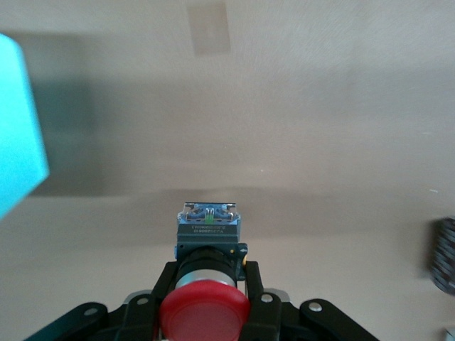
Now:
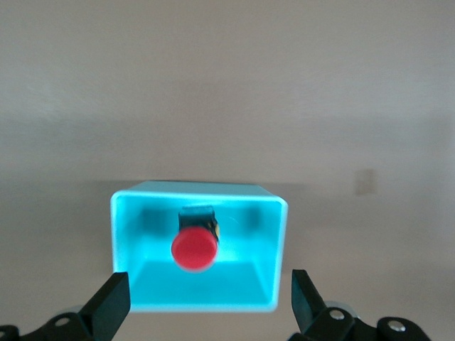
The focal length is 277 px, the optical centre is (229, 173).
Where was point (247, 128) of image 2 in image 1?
out of view
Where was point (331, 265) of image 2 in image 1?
[177, 182]
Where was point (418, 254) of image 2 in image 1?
[319, 163]
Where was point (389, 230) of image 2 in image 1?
[265, 122]
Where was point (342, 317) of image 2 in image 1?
on the gripper
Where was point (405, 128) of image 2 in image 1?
out of view
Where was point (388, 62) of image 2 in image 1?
out of view
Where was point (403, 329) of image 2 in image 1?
on the gripper
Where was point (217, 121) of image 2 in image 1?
out of view
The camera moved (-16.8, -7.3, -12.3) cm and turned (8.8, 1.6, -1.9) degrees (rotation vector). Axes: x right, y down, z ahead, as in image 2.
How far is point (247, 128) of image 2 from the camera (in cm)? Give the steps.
Same point in image 1: out of view, so can't triangulate
Estimated depth ≈ 28.8 cm
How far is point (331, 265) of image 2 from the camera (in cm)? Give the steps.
Same point in image 1: (177, 182)
Lens distortion: small
With the camera's turn undone = (177, 182) rotated by (-8.8, -1.6, 1.9) degrees = (167, 223)
Parallax in x = 167 - 331 = -164 px
Pixels from centre = 167 - 229 = -62 px
Depth = (focal length * move right - pixels from centre * move ahead) / parallax = (277 * (-16.8) - (-62) * (-12.3)) / (-164) = (-4653.6 - 762.6) / (-164) = -5416.2 / (-164) = 33.0 cm
